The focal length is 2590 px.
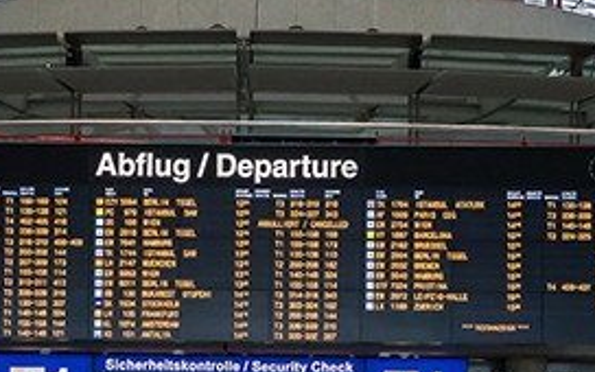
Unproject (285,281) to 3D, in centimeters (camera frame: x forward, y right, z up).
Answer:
(2293, -11, -84)

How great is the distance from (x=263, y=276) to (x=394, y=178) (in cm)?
146

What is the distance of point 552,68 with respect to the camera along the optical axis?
32702mm

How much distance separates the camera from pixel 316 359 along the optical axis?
23930 millimetres

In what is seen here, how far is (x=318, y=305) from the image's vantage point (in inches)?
905

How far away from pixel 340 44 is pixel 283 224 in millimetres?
7482

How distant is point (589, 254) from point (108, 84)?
9098 mm

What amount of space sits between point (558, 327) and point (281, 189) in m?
2.74

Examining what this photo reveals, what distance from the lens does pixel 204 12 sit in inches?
1286

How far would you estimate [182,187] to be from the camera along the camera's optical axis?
75.3 ft

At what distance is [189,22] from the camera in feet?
107

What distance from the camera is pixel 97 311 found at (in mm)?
22931

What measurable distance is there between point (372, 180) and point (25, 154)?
3111mm

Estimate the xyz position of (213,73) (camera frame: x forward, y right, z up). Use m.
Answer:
(29.55, -0.96, 1.29)

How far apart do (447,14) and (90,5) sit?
4.56 meters

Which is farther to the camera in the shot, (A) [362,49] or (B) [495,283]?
(A) [362,49]

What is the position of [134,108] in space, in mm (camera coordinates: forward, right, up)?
(31823, -2005, 955)

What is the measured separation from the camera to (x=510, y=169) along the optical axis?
2293cm

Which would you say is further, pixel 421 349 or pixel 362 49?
pixel 362 49

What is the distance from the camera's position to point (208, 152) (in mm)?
22962

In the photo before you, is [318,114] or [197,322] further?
[318,114]
